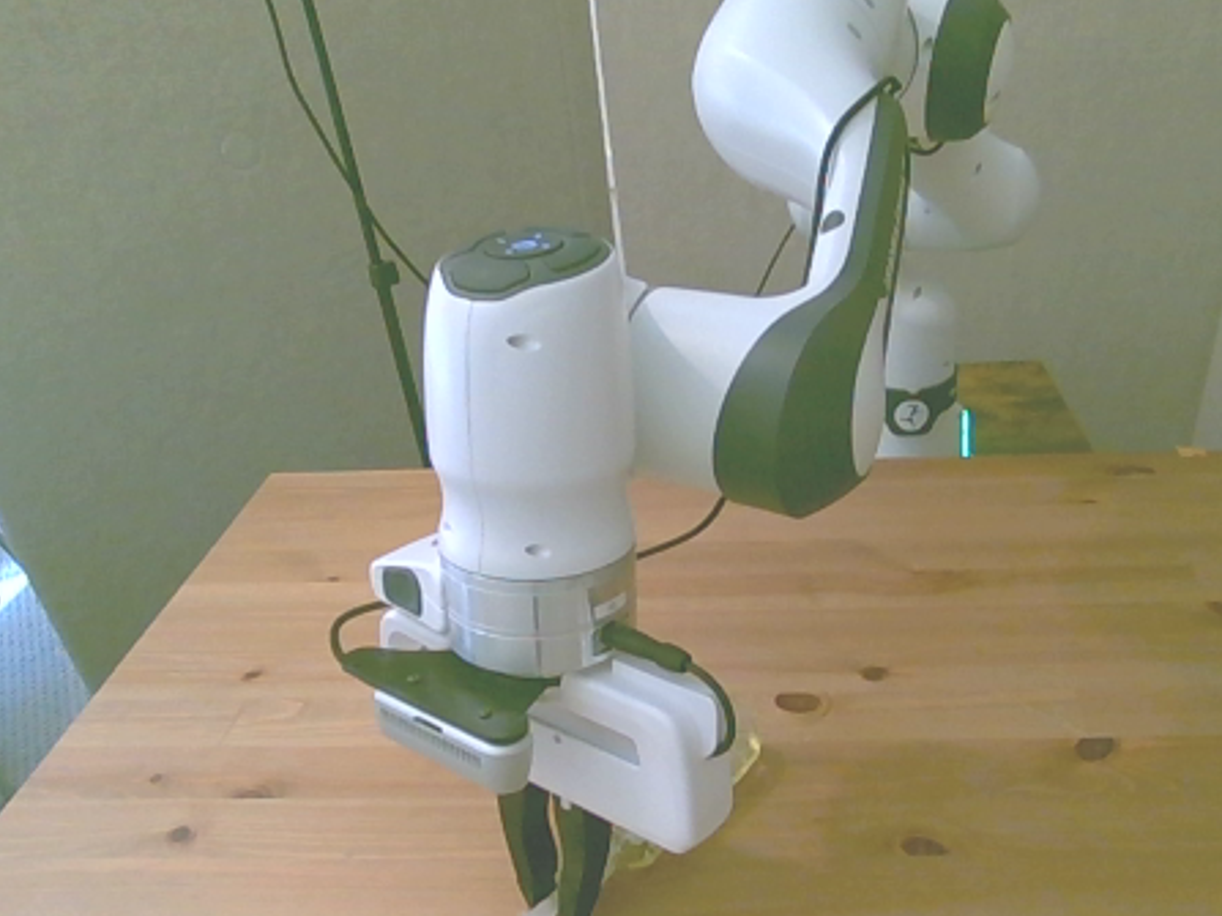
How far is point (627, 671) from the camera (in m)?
0.47
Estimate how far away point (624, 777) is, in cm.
47.5
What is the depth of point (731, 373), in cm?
46.6
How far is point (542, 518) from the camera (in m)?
0.44
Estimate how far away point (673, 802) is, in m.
0.46
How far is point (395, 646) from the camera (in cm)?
54.5
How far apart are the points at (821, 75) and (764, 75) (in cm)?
3.2
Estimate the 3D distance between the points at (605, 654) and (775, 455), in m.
0.12
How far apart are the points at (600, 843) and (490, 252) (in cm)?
29.7
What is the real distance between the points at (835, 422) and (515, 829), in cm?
27.2
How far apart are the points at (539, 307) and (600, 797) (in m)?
0.22
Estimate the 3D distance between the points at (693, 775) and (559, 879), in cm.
13.2
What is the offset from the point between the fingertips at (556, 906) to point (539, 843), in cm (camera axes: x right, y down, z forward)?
-0.7, -3.7, -1.0
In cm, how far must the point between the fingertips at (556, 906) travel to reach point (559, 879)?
4.0
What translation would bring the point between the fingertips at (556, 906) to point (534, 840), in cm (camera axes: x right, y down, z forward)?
-0.9, -3.9, -1.5
